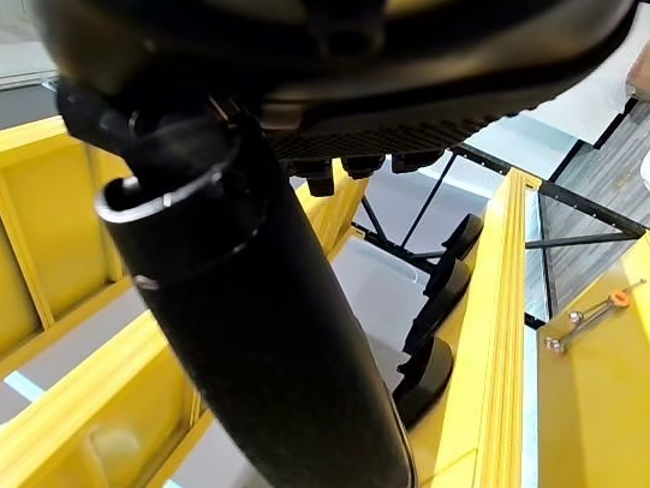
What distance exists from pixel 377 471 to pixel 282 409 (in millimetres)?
31

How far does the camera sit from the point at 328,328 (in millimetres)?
63

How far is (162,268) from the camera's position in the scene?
5.2 cm

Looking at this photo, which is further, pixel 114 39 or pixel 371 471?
pixel 371 471

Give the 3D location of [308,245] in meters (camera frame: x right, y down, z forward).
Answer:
(-0.003, 0.000, 0.061)

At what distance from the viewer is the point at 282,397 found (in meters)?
0.06

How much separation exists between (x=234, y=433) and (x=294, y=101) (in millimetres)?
59

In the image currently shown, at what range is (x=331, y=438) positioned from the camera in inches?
2.72

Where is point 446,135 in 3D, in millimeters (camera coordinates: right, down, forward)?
(23, -21, 70)

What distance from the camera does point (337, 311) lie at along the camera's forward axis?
6.5cm

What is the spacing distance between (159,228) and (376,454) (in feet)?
0.21

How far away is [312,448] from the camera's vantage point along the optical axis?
2.72 inches

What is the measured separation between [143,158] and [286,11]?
0.03 metres

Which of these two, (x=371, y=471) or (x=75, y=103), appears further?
(x=371, y=471)

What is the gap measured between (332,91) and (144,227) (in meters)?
0.03

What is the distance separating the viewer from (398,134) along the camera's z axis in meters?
0.07

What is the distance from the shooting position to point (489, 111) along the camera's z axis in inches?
2.41

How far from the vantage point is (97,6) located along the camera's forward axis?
0.04m

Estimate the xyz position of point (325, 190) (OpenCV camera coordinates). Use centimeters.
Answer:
(0.0, -2.0, 13.6)
